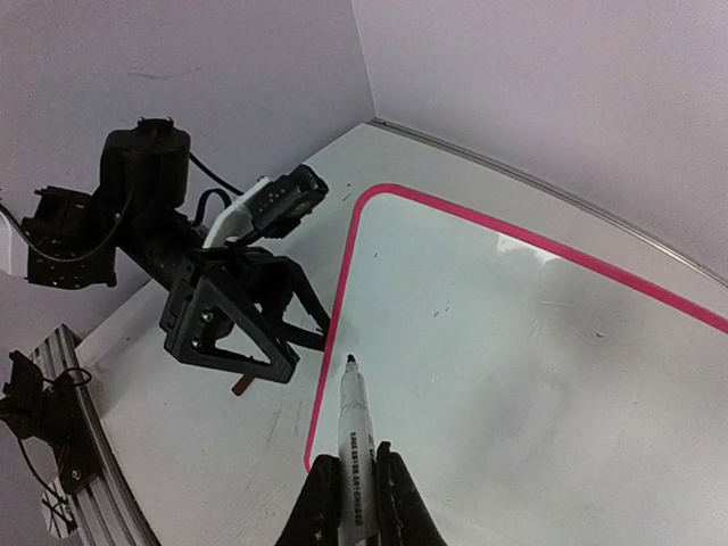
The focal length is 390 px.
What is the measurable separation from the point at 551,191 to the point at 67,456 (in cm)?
80.6

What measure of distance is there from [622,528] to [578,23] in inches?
20.84

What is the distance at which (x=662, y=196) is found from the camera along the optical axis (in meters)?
0.426

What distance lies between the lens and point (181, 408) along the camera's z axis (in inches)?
17.37

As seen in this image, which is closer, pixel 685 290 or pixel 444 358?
pixel 444 358

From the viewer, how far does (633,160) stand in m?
0.438

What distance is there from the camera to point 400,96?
730 mm

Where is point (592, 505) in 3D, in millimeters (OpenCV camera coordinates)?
(144, 141, 180)

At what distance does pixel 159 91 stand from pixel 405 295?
51.0 centimetres

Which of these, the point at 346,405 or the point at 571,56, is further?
the point at 571,56

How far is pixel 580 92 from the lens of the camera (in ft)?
1.441

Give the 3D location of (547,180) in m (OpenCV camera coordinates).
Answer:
(0.321, -0.157, 0.590)

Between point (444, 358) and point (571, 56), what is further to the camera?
point (571, 56)

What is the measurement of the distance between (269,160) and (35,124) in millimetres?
421

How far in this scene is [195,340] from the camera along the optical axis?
9.32 inches

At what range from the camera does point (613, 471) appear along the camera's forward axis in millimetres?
170

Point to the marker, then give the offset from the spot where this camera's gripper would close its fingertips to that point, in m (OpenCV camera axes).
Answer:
(353, 420), offset (-0.003, -0.010, 0.011)

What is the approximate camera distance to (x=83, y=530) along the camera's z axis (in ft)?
1.096
